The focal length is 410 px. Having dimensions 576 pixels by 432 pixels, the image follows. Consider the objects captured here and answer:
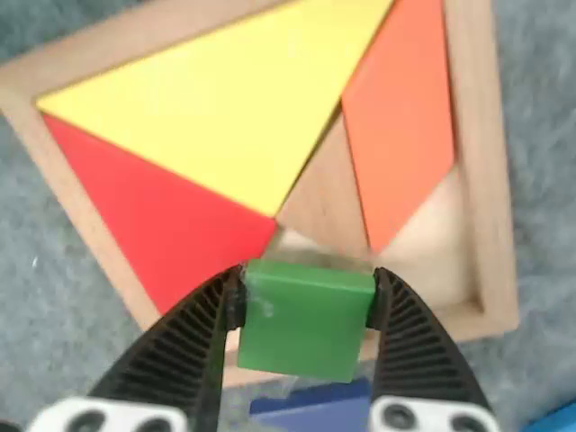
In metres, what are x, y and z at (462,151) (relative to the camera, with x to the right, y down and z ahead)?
(0.053, -0.018, 0.123)

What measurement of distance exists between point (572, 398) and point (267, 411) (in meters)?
0.132

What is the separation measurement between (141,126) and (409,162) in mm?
81

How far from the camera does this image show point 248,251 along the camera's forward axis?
139 millimetres

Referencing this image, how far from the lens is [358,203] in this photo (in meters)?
0.132

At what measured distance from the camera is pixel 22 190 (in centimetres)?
13.2

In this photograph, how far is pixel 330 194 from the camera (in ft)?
0.429

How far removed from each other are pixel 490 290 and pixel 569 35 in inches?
3.32

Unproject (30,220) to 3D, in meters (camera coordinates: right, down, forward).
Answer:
(-0.085, 0.003, 0.137)

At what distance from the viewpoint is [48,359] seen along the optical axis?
167 mm

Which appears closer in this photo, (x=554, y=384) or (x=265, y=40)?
(x=265, y=40)

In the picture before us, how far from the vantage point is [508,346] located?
0.530 feet

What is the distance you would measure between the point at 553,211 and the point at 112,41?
14.4cm

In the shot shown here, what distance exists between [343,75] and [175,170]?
5.8 centimetres

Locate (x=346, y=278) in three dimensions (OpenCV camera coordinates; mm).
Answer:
(19, 21, 126)

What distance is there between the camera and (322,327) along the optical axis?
127 millimetres

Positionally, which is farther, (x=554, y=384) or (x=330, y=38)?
(x=554, y=384)

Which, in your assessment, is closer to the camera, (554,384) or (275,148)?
(275,148)

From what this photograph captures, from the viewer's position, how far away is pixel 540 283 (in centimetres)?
14.8

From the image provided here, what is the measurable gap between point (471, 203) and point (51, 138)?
0.428 ft

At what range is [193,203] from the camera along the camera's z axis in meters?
0.132
